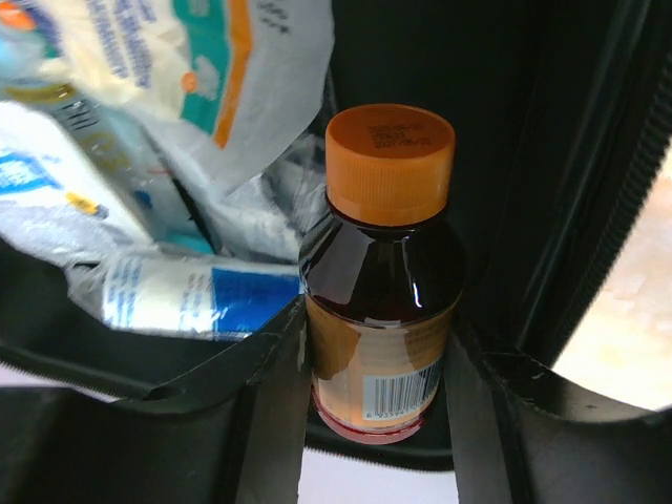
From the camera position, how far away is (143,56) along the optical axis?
13.3 cm

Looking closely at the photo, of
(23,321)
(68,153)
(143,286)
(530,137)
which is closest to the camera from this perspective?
(530,137)

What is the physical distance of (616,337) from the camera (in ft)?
0.721

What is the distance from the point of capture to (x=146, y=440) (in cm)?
4.8

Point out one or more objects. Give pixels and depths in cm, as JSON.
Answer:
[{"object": "brown bottle", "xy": [383, 284], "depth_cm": 10.4}]

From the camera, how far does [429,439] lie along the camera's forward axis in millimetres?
182

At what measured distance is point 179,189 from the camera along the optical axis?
0.695 feet

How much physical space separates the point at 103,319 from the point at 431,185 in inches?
5.95

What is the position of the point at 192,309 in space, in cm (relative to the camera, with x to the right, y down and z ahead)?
(-5.8, 2.3, 19.1)

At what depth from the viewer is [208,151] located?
0.442ft

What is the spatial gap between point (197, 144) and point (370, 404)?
0.296ft

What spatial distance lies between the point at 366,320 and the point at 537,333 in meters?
0.039

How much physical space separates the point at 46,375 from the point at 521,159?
24.5cm

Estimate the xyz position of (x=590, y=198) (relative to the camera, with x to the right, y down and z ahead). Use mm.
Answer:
(41, -8, 69)

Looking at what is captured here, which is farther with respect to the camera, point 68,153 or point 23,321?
point 23,321

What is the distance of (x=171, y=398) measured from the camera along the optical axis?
2.79 inches

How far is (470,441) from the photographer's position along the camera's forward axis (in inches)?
3.87

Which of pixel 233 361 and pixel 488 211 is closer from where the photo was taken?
pixel 233 361
